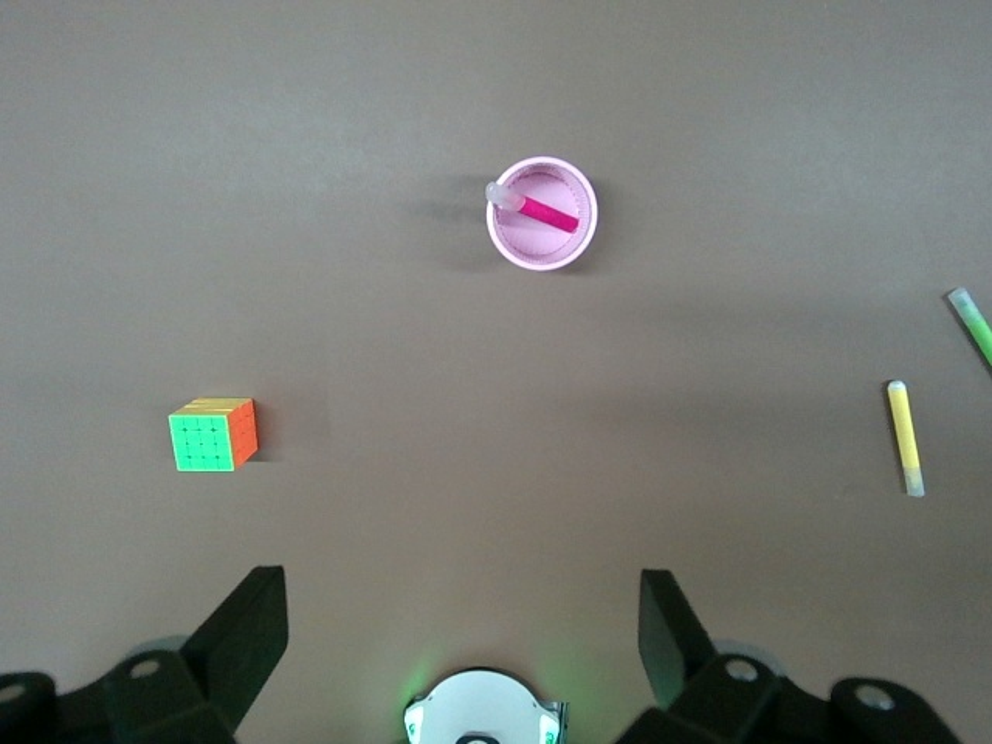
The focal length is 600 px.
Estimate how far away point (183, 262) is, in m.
0.599
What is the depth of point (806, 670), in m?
0.700
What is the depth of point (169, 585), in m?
0.698
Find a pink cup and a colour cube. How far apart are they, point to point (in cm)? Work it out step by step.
Pink cup: pixel (532, 244), depth ≈ 58.1 cm
Colour cube: pixel (214, 437), depth ≈ 58.5 cm
Offset across the image ≈ 36.3 cm
Depth offset = 58.5 - 58.1 = 0.4 cm
Total distance = sqrt(offset across the image^2 + depth offset^2) = sqrt(36.3^2 + 0.4^2) = 36.3 cm
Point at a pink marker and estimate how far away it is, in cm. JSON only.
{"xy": [504, 197], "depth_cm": 47.4}
